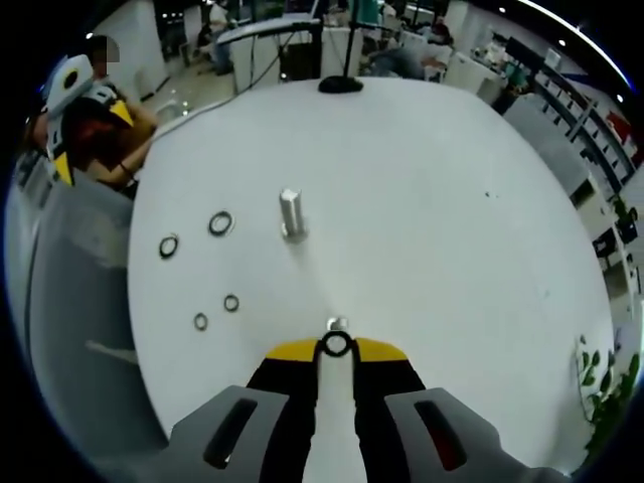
Query: Need depth of the spot at column 309, row 169 from the camera. In cm, please.
Result: Its depth is about 28.6 centimetres.
Query: In this picture, how far from the camera is the spot at column 297, row 234 in cm?
Result: Maybe 23.1 centimetres.
Query: distance from camera to the spot at column 266, row 242 in cm?
Result: Close to 23.4 centimetres.
Query: Can you see whether the spot at column 441, row 185 or the spot at column 441, row 336 is farther from the camera?
Result: I'd go with the spot at column 441, row 185.
